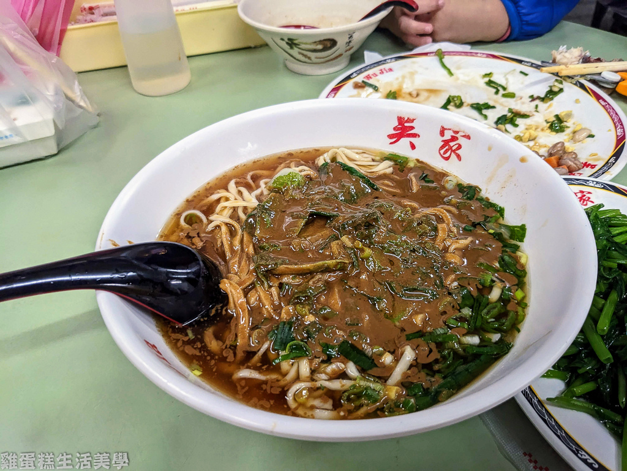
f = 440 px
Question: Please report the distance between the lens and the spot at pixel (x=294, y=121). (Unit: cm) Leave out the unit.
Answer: 22.5

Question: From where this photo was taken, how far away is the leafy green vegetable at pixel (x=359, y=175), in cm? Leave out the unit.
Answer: 21.2

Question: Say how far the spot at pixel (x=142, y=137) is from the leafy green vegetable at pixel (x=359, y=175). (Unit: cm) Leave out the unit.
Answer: 15.6

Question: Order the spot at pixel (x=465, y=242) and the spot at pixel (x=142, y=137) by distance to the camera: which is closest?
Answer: spot at pixel (x=465, y=242)

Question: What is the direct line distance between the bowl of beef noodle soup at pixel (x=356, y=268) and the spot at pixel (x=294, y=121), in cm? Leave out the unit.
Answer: 9.4

